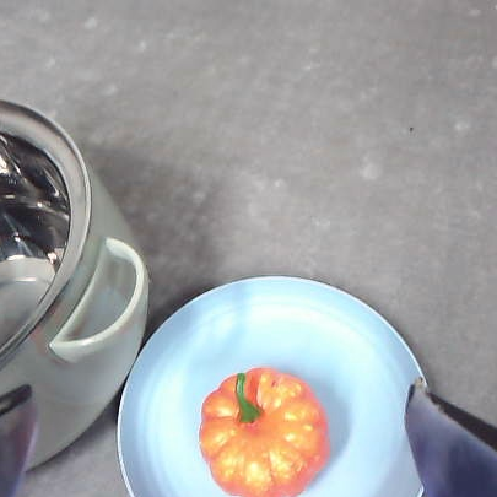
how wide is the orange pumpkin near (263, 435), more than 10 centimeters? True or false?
False.
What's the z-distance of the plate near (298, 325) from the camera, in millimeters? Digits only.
396
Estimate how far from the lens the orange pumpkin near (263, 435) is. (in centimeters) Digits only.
31.4
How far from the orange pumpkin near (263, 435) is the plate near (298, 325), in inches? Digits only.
4.1
